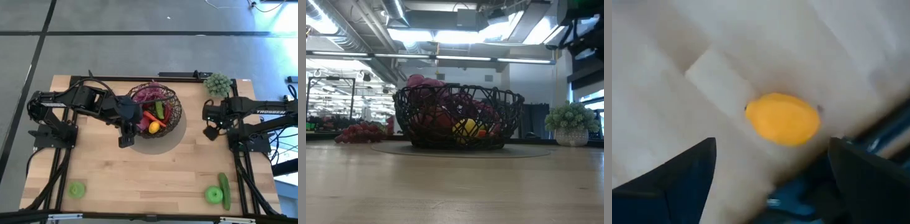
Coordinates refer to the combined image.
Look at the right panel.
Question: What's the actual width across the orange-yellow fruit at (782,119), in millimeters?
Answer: 46mm

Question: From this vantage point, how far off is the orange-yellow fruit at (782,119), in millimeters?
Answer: 182mm

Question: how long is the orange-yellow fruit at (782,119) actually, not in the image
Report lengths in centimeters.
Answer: 7.2cm

